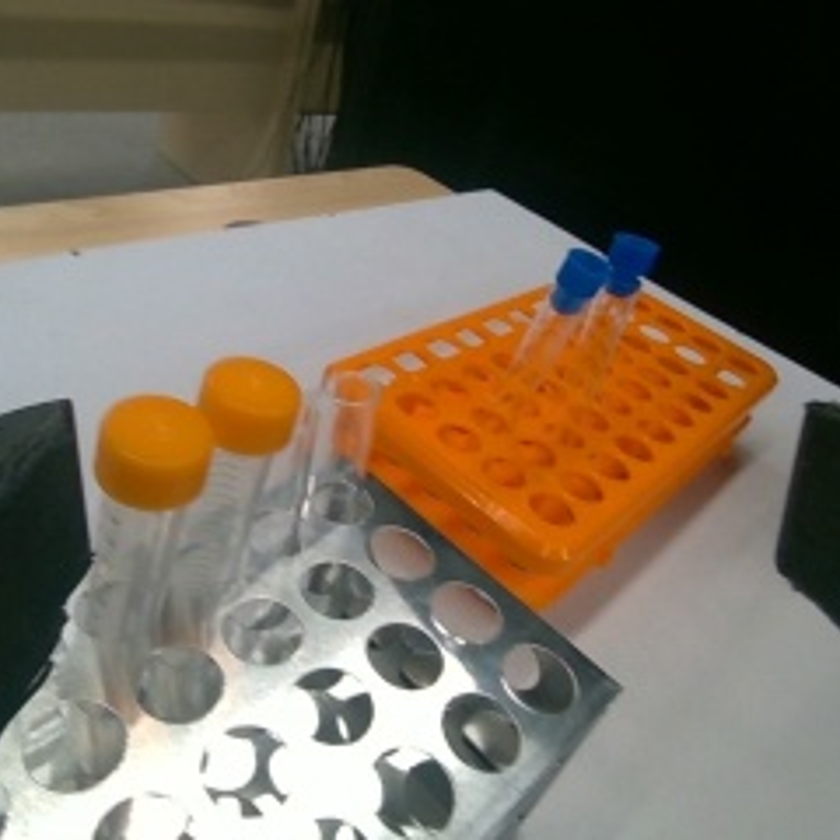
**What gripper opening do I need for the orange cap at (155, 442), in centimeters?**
2.0 cm.

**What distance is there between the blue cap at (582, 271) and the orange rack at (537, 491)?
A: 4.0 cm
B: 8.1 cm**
B

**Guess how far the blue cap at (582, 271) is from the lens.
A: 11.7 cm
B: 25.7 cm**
B

